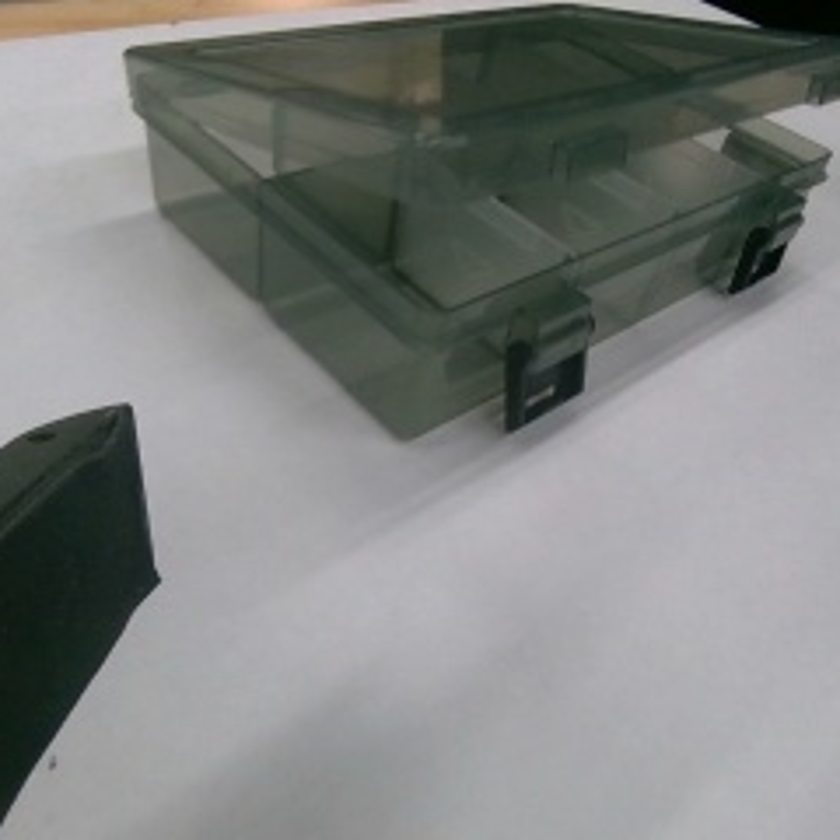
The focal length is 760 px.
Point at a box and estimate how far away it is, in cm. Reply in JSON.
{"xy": [614, 201], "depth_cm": 22.3}
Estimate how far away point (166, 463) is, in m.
0.176
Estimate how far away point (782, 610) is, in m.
0.175
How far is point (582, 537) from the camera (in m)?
0.181
